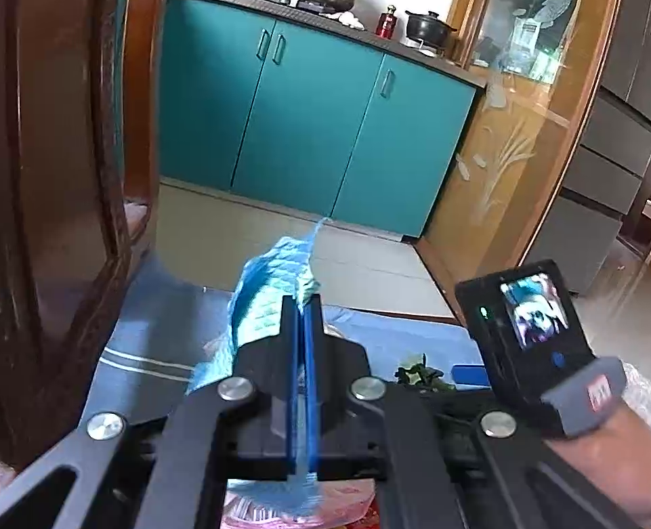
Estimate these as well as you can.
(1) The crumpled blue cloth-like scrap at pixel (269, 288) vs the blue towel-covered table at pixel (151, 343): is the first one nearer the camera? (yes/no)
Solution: yes
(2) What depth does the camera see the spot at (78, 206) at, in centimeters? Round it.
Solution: That's 21 centimeters.
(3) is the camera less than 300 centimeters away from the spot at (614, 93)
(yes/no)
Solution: yes
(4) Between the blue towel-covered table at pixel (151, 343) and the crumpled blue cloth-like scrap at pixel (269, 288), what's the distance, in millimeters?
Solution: Straight line: 268 millimeters.
